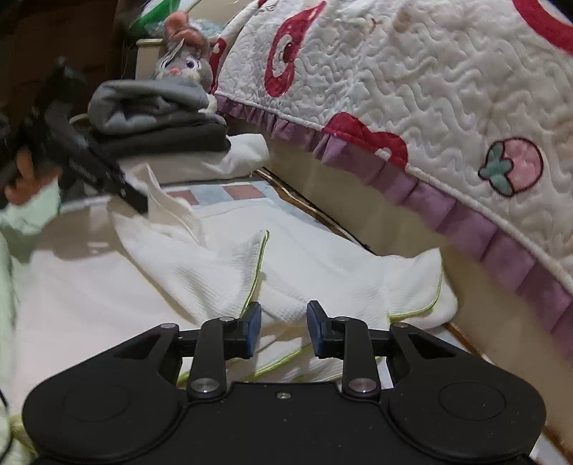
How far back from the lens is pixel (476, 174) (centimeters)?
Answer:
22.9 centimeters
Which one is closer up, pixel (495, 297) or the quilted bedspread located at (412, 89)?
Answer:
pixel (495, 297)
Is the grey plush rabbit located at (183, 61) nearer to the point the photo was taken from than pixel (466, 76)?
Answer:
nope
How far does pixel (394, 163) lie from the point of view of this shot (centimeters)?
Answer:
32.2 centimeters
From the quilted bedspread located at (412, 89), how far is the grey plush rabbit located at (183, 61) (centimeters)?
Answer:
74.0 centimeters
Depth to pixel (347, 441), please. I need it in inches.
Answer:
1.6 inches
